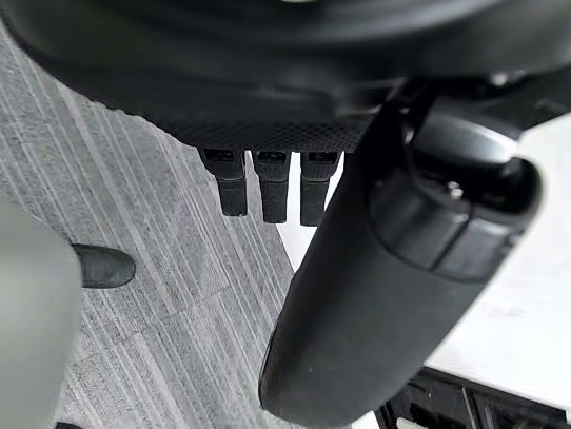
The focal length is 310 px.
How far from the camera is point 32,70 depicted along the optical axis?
528 mm

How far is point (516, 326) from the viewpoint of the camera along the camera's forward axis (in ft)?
1.083

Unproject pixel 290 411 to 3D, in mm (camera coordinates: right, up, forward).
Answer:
(1, -44, 66)

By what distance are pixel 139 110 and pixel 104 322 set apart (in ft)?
1.900

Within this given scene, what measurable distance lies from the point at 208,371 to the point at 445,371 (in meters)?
0.427

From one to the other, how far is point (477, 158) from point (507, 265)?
0.351 m

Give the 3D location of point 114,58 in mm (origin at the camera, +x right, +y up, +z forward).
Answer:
(-24, 22, 48)

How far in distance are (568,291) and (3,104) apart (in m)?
0.766

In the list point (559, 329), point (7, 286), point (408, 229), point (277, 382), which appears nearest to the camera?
point (408, 229)

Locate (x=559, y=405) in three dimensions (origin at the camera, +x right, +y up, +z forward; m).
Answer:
(0.305, -0.211, 0.315)

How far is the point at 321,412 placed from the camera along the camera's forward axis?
64 millimetres

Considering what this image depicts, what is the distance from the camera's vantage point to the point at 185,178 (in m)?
0.627

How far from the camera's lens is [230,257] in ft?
2.130

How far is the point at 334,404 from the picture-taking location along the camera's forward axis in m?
0.061

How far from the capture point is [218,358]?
61.0 centimetres

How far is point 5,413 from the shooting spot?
0.143 meters

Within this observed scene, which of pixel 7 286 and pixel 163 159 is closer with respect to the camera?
pixel 7 286

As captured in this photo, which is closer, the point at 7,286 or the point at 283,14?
the point at 283,14

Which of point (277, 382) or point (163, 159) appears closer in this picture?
point (277, 382)

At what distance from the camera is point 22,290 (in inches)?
6.47

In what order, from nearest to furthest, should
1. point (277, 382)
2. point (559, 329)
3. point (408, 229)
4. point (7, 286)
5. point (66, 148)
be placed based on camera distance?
point (408, 229)
point (277, 382)
point (7, 286)
point (559, 329)
point (66, 148)

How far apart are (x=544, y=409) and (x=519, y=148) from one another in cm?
30.4

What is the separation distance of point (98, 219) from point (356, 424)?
732mm
